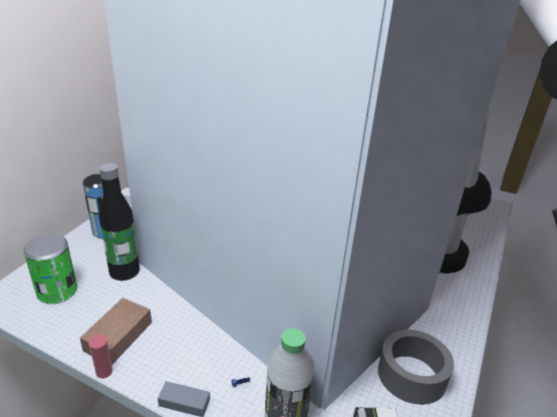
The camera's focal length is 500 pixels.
Say the depth of the bottle seen at x=289, y=384. In cm, please. Use a full sentence. The camera sees the bottle seen at x=289, y=384 at a depth of 63.5 cm.
Figure out whether the spot at pixel x=162, y=20 or the can seen at x=50, y=268 is nearer the camera. Use a full sentence. Between the spot at pixel x=162, y=20 and the can seen at x=50, y=268, the nearer to the camera turns out to be the spot at pixel x=162, y=20.
From this vantage point, how far off is the cylinder seen at x=100, y=356, in cm? Use a full sentence. The cylinder seen at x=100, y=356 appears at a camera distance of 72.3 cm.
Tell which is farther away: the spot at pixel x=404, y=354 or the block seen at x=184, y=399. Use a full sentence. Of the spot at pixel x=404, y=354 and the block seen at x=184, y=399, the one farther from the camera is the spot at pixel x=404, y=354.
When you look at this picture and think about how far things are from the camera, which would you say is nearer, the spot at pixel x=334, y=253 or the spot at pixel x=63, y=250? Use a full sentence. From the camera's viewpoint, the closer of the spot at pixel x=334, y=253 and the spot at pixel x=63, y=250 is the spot at pixel x=334, y=253.
Quick one: the spot at pixel x=148, y=95 or the spot at pixel x=13, y=28, which is farther out from the camera? Use a full sentence. Checking the spot at pixel x=13, y=28 against the spot at pixel x=148, y=95, the farther from the camera turns out to be the spot at pixel x=13, y=28.
For this image, determine the depth of the spot at pixel x=383, y=245. In cm, please. Use a full sentence. The spot at pixel x=383, y=245 lies at roughly 64.0 cm from the camera.
I need the actual distance from the spot at pixel x=13, y=28 to the block seen at x=184, y=399, not the on-screen one. In cm, please. Use a full sentence. Going straight from the spot at pixel x=13, y=28 to the block seen at x=184, y=399 covers 69.6 cm.
